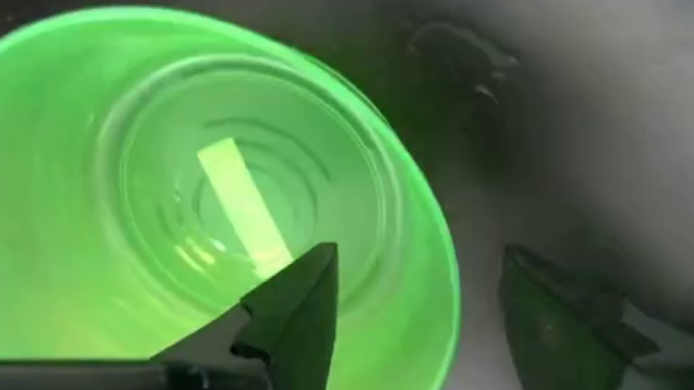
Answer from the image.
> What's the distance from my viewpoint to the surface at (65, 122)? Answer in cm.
Looks like 12.5 cm.
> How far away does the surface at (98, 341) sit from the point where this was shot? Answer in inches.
The depth is 5.4 in.
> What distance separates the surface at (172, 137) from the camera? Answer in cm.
Maybe 13.9 cm.
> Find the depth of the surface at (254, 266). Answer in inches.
About 5.9 in from the camera.
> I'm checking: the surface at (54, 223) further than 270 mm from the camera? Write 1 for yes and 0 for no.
0
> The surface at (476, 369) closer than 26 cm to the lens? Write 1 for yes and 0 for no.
1
